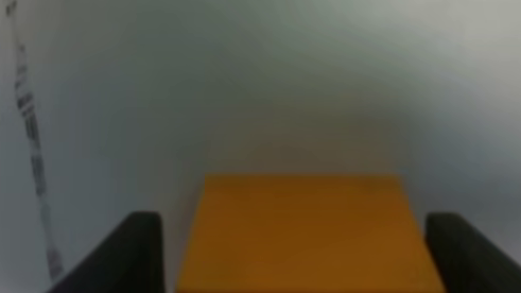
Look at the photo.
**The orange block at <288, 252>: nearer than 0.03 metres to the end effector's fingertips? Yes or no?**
yes

